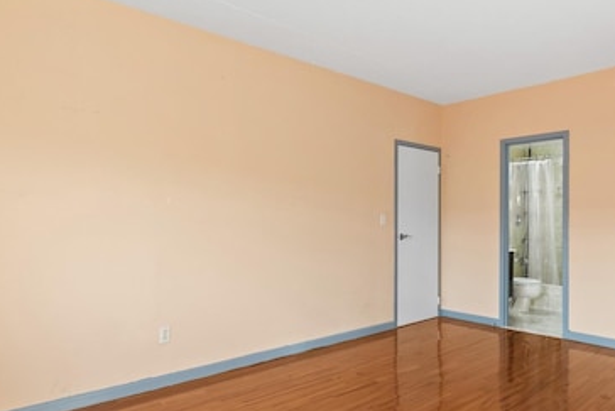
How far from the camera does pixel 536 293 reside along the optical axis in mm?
5628

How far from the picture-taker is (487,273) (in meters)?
5.02

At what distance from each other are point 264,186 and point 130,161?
1.11 metres

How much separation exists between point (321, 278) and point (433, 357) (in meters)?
1.24

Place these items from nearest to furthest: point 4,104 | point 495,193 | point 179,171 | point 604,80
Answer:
point 4,104
point 179,171
point 604,80
point 495,193

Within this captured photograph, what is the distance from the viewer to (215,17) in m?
3.39

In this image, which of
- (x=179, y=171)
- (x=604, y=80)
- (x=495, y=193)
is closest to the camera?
(x=179, y=171)

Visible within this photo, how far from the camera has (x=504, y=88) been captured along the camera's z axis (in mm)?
4838

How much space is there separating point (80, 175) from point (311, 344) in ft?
7.89

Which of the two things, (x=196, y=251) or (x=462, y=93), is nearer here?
(x=196, y=251)

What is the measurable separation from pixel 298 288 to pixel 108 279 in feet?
5.34

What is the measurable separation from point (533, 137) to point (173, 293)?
152 inches

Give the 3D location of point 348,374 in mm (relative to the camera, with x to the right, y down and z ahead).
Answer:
(334, 1323, 3514)

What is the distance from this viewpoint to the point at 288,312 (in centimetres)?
407

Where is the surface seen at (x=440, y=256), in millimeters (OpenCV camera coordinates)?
(1648, 630, 5490)

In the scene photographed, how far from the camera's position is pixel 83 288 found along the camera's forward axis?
3.02m

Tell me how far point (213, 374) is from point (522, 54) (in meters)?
3.68

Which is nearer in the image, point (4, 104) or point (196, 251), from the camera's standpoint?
point (4, 104)

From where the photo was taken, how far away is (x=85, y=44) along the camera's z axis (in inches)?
121

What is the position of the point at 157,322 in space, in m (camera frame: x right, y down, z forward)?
(-1.05, 0.83, 3.32)

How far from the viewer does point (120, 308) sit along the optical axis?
315 cm

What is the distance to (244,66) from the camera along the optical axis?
3850mm

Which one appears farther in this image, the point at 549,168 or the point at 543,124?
the point at 549,168
